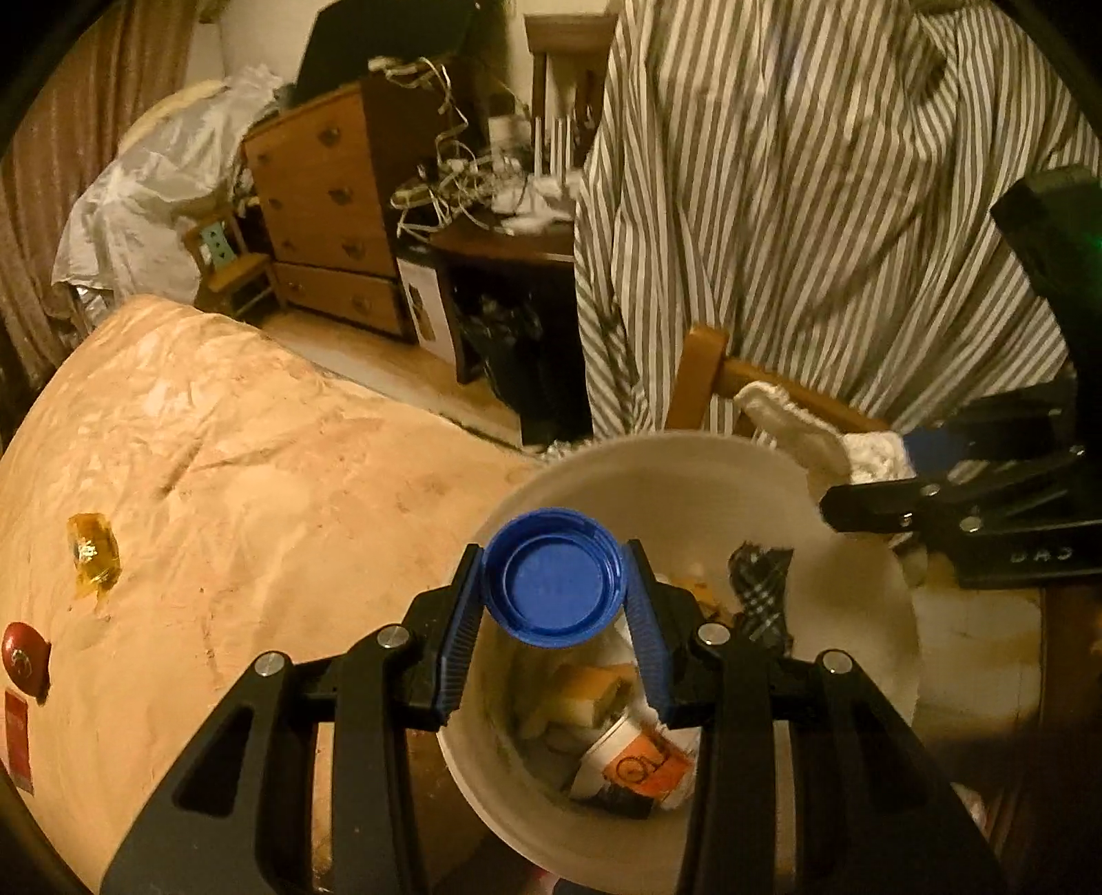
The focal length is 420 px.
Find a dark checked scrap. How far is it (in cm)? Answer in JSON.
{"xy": [762, 586], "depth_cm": 27.4}
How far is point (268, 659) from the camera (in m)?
0.061
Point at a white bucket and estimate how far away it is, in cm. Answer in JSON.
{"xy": [861, 620], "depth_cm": 20.0}
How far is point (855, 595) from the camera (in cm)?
20.9
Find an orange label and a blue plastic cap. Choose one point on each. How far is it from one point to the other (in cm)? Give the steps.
Orange label: pixel (634, 758), depth ≈ 24.5 cm
Blue plastic cap: pixel (552, 575), depth ≈ 11.6 cm
Difference across the image ≈ 19.6 cm
Depth difference = 24.5 − 11.6 = 12.9 cm
Straight-line distance = √(difference across the image² + depth difference²) = √(19.6² + 12.9²) = 23.5 cm
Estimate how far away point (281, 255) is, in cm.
129.8
